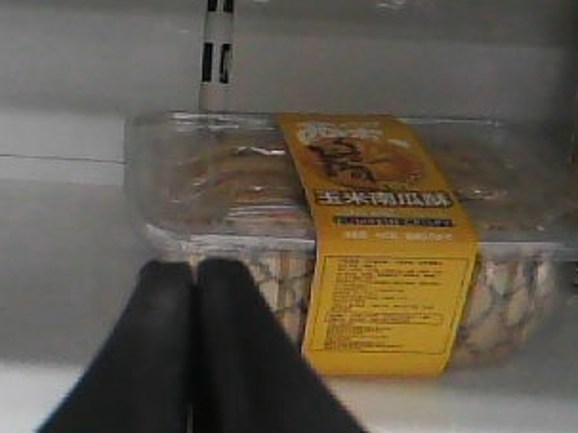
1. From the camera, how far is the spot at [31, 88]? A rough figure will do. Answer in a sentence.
The spot at [31, 88] lies at roughly 24 in from the camera.
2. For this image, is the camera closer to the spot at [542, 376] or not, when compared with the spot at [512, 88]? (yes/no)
yes
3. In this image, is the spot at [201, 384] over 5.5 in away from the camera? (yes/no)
no
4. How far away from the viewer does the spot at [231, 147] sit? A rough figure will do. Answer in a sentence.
In this image, the depth of the spot at [231, 147] is roughly 20 in.
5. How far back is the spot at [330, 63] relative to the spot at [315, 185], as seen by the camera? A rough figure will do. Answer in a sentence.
The range offset of the spot at [330, 63] beyond the spot at [315, 185] is 6 in.
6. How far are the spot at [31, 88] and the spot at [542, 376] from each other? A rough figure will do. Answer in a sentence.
As the crow flies, the spot at [31, 88] to the spot at [542, 376] is 14 in.
